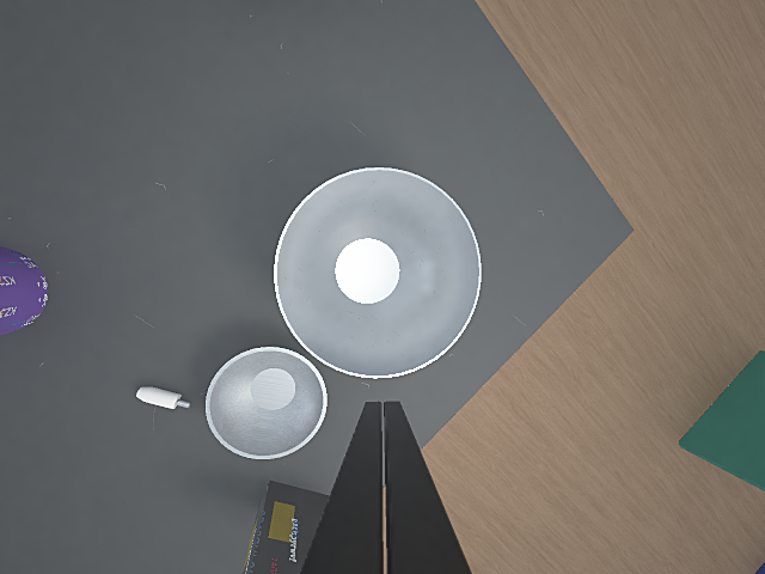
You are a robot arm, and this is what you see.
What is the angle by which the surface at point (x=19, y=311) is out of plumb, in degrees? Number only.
4

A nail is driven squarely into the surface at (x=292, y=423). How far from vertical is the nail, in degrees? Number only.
44

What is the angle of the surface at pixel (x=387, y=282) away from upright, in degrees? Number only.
90

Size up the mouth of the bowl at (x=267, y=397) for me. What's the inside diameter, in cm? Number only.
8.9

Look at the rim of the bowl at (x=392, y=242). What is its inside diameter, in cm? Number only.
14.6

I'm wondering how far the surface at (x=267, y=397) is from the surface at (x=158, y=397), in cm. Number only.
8.6

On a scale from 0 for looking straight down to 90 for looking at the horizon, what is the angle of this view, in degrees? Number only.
12

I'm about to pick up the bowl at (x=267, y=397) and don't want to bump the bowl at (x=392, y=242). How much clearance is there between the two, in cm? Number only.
2.3

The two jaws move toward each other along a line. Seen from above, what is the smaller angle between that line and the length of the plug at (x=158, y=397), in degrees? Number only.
22

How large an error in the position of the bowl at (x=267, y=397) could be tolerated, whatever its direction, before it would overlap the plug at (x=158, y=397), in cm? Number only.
2.8

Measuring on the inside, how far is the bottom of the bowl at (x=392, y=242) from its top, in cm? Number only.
7.6

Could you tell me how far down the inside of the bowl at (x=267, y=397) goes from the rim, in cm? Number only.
3.1

